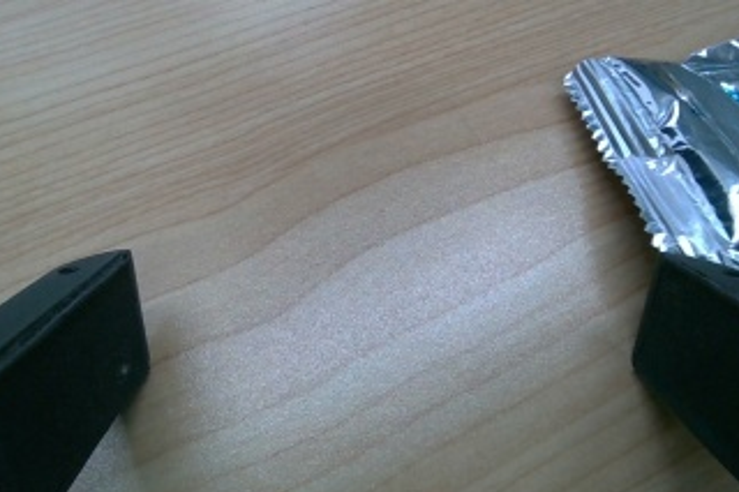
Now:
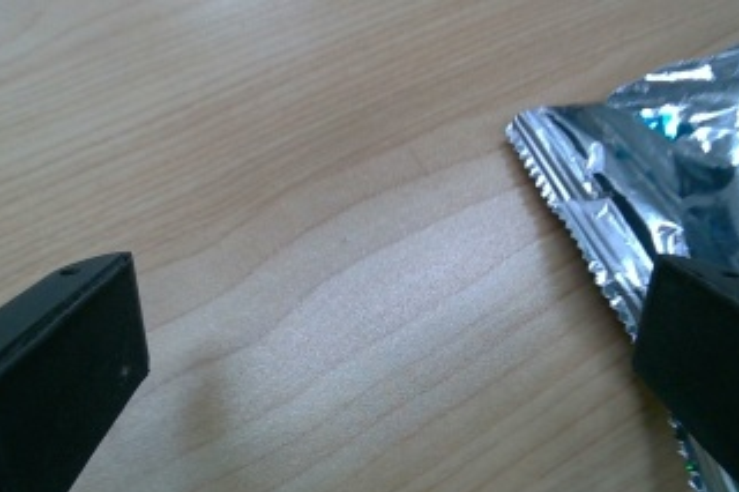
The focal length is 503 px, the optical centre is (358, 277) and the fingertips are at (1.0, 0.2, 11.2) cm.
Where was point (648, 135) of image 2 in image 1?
[729, 105]
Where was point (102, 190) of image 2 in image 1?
[111, 139]
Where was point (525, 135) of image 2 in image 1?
[586, 84]
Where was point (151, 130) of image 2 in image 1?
[170, 78]
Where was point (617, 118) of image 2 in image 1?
[695, 82]
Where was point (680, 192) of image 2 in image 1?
out of view
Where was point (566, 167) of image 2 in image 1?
[631, 120]
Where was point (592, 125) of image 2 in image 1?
[665, 82]
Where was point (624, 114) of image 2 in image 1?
[703, 80]
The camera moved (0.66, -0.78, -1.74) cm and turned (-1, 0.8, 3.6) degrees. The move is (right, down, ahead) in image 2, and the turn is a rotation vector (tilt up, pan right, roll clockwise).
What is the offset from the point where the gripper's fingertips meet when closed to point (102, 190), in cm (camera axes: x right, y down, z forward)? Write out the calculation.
Same point in image 1: (111, 139)
Lens distortion: small
With the camera's turn undone = (111, 139) rotated by (1, -0.8, -3.6) degrees = (92, 145)
Disparity in y = 145 - 190 = -45 px
Pixels from centre = 145 - 277 = -132 px
Depth = (focal length * move down - pixels from centre * move ahead) / disparity = (503 * (-0.78) - (-132) * (-1.74)) / (-45) = (-392.34 - 229.68) / (-45) = -622.02 / (-45) = 13.8 cm
Right of the camera = (x - centre x) * depth / focal length = (102 - 358) * 13.8 / 503 = -7.0 cm
Down from the camera = (y - centre y) * depth / focal length = (190 - 277) * 13.8 / 503 = -2.4 cm
Offset = (right, down, depth) - fingertips = (-7.0, -2.4, 13.8) - (1.0, 0.2, 11.2) = (-8.0, -2.6, 2.6) cm
Would closing now pinch that exact spot? no
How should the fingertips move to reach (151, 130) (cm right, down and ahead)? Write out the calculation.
Same point in image 1: (170, 78)
Lens distortion: small
With the camera's turn undone = (170, 78) rotated by (1, -0.8, -3.6) degrees = (148, 79)
Disparity in y = 79 - 130 = -51 px
Pixels from centre = 79 - 277 = -198 px
Depth = (focal length * move down - pixels from centre * move ahead) / disparity = (503 * (-0.78) - (-198) * (-1.74)) / (-51) = (-392.34 - 344.52) / (-51) = -736.86 / (-51) = 14.4 cm
Right of the camera = (x - centre x) * depth / focal length = (151 - 358) * 14.4 / 503 = -5.9 cm
Down from the camera = (y - centre y) * depth / focal length = (130 - 277) * 14.4 / 503 = -4.2 cm
Offset = (right, down, depth) - fingertips = (-5.9, -4.2, 14.4) - (1.0, 0.2, 11.2) = (-6.9, -4.4, 3.2) cm
Would closing now pinch that exact spot? no
